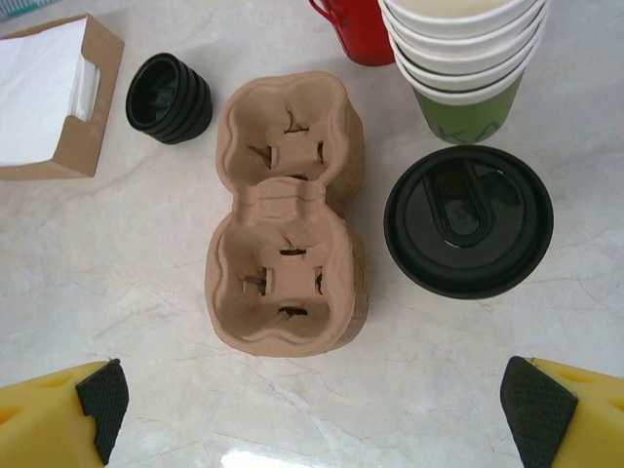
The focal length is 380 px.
Suppose the black lid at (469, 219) is centered in the frame; which way should the camera turn to center the brown cup carrier instead, right or left? -> left
Looking through the camera, which side of the black lid does the brown cup carrier not sit on, left or right? -> right
Would a student be correct in claiming the camera is closer to the brown cup carrier than to the black lid? -> no
